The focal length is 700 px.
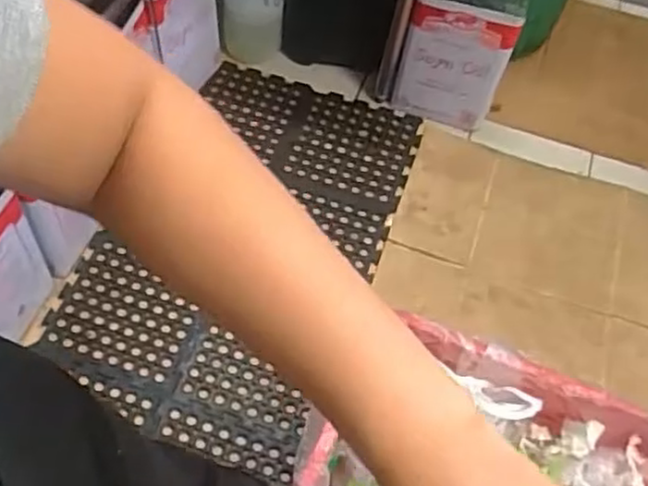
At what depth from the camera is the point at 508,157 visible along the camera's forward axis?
1669 millimetres

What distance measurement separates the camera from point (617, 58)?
194.0cm

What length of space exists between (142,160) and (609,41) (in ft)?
6.41

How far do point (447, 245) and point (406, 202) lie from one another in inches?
5.18

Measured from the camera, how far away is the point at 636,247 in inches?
61.86

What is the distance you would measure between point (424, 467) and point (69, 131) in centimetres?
19.1

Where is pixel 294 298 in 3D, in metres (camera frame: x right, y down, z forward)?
(-0.013, 0.023, 0.288)

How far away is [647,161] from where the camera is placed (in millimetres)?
1845

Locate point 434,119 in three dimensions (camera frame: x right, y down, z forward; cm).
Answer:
(26.6, -29.9, 172.0)

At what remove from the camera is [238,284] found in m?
0.29

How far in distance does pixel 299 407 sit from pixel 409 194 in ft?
1.81

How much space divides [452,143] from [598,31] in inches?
24.73

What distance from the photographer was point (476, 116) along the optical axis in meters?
1.68

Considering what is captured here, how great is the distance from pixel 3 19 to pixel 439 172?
145.4 cm

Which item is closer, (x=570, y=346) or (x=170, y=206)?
(x=170, y=206)

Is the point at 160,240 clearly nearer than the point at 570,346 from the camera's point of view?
Yes

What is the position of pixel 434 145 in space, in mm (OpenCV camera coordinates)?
(258, -231, 1682)

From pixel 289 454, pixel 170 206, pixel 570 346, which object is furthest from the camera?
pixel 570 346

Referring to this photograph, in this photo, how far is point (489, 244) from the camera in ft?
5.04

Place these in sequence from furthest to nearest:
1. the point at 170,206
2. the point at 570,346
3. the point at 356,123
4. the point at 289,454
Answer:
the point at 356,123 → the point at 570,346 → the point at 289,454 → the point at 170,206

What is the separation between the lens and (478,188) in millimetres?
1576

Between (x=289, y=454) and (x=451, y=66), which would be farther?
(x=451, y=66)

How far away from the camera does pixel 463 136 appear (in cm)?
172.2
